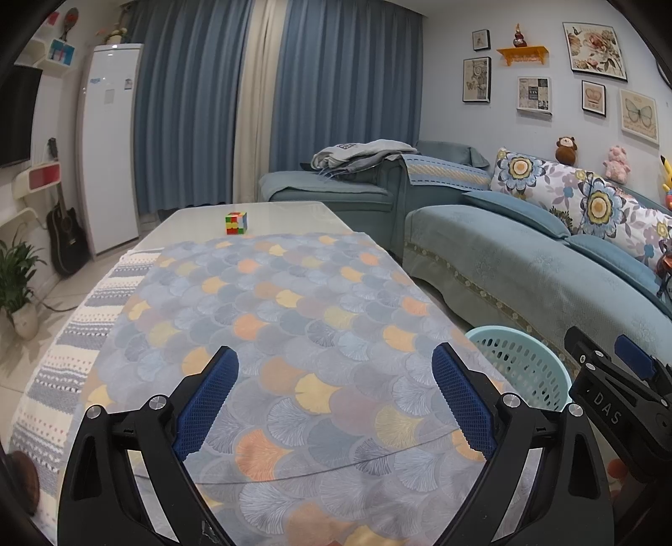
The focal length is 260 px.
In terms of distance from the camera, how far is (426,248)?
1.211 metres

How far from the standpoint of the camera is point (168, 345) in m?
0.289

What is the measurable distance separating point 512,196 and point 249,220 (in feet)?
4.330

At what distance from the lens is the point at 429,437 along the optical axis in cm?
20.7

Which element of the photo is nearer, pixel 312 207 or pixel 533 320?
pixel 533 320

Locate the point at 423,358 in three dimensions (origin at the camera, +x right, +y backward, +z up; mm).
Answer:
(113, -312, -104)

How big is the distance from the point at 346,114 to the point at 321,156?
834 millimetres

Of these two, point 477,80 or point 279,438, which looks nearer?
point 279,438

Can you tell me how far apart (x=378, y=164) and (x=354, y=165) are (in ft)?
0.487

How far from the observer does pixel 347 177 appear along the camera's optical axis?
1550 millimetres

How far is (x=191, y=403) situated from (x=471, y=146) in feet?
7.750

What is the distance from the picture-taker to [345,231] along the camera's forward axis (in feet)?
2.591

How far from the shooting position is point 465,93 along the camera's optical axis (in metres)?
1.612

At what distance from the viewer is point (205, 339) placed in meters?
0.312

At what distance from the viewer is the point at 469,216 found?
1.049 m

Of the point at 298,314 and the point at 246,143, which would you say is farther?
the point at 246,143

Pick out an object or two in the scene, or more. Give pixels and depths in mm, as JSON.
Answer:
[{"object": "cube", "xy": [236, 223], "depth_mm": 707}, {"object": "table", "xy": [269, 214], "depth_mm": 924}, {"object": "patterned cloth", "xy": [295, 319], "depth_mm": 373}]

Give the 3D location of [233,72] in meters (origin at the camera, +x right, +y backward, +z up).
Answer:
(-0.884, -1.567, 1.767)
